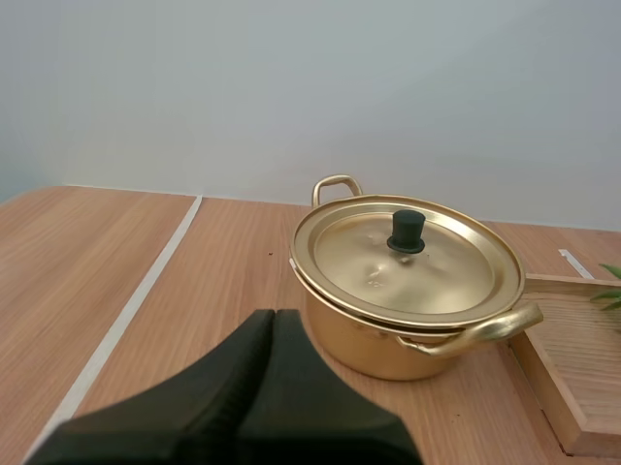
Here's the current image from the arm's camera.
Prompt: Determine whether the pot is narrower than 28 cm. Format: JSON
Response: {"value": true}

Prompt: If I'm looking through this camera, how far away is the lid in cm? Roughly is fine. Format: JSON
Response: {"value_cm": 25}

